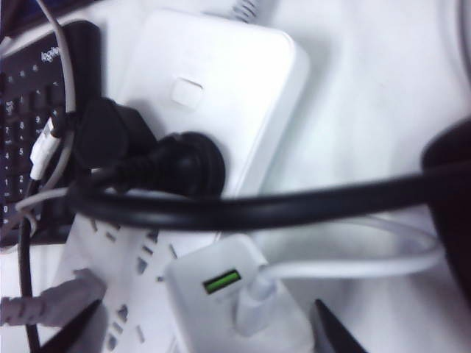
### Quick check: is the hand left or right of the socket at 121,260 in the frame?
right

### Is the charger at 229,301 on the right-hand or left-hand side of the socket at 121,260 in this picture?
right

### Is advancing the gripper 20 millimeters too little to take its fingertips up to the socket at 121,260? Answer yes or no.
yes

### Camera-relative depth: does the charger at 229,301 move closer or farther to get to the socket at 121,260?
farther

